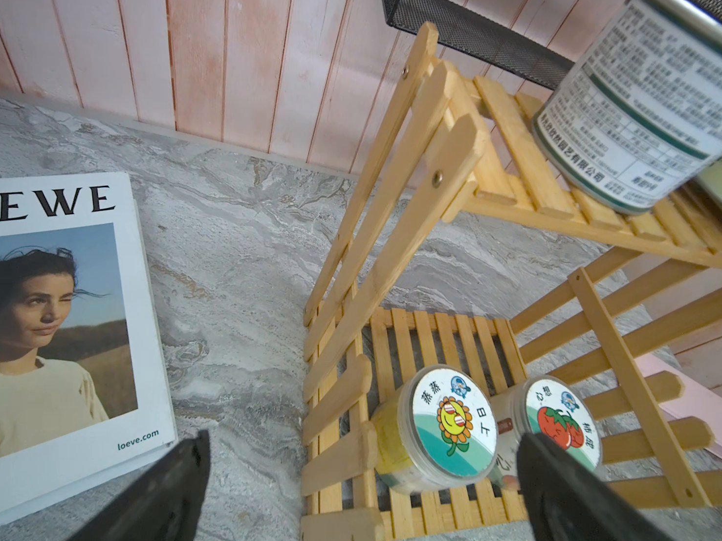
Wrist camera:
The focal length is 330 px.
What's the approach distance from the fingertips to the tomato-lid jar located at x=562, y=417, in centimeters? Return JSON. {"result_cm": 13.6}
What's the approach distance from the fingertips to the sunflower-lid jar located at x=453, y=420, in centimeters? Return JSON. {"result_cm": 11.3}
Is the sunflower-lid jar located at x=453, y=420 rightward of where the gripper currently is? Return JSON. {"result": true}
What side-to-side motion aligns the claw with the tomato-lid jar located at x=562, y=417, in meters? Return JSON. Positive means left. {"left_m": -0.174}
